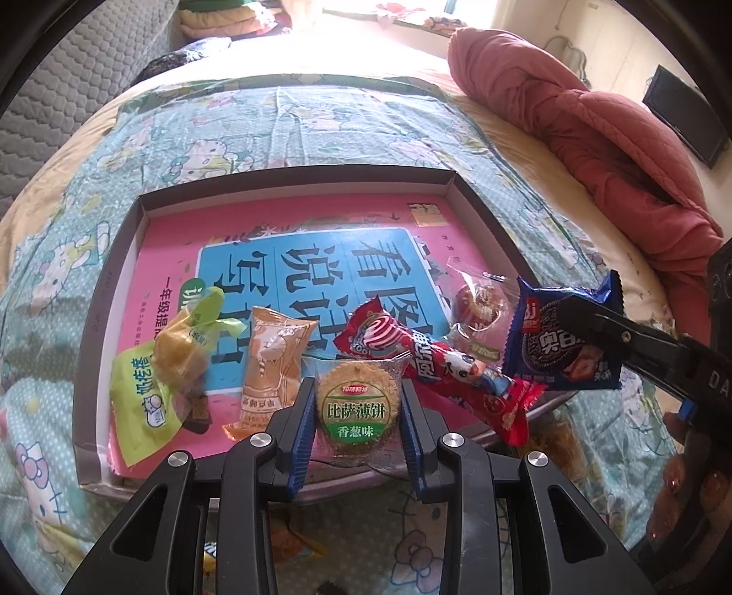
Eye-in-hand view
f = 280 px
### Tell me which of the spot at (317, 190) and the spot at (433, 327) sits nearer to the lens.
spot at (433, 327)

### Tell me which of the spot at (493, 152) and the spot at (521, 224) sits nearer to the lens.
spot at (521, 224)

### Tell me which of the spot at (174, 366) and the spot at (574, 251) sits nearer to the lens.
spot at (174, 366)

### For this image, determine the depth of the spot at (597, 306). (in centimetres) Just the number.
9.7

